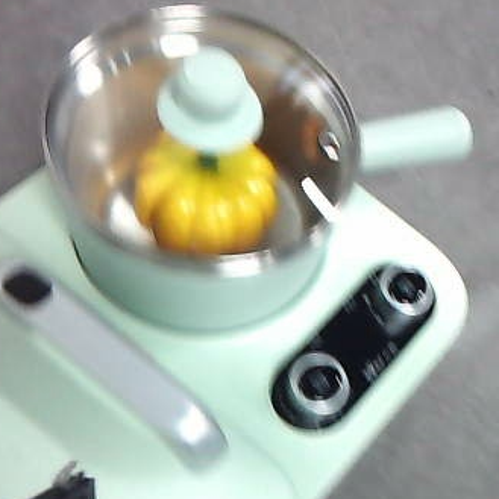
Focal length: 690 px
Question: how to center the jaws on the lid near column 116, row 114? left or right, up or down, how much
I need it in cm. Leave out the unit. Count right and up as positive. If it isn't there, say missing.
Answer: [-12.6, 4.8]

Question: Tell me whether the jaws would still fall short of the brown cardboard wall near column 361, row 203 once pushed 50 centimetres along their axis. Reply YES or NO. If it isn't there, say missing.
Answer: missing

